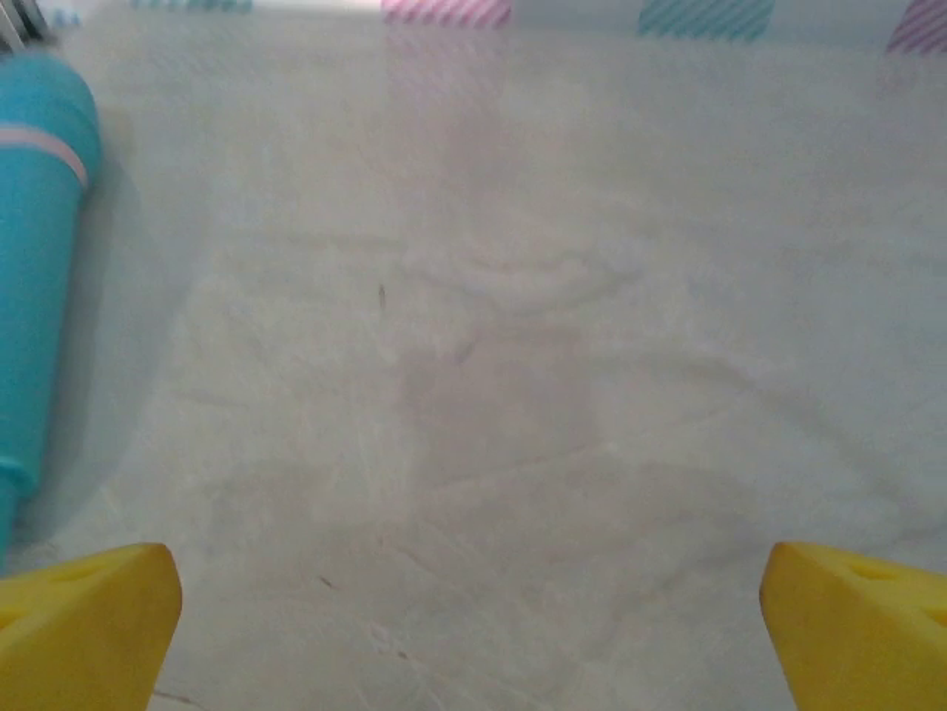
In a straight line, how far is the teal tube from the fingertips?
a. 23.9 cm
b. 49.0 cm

a

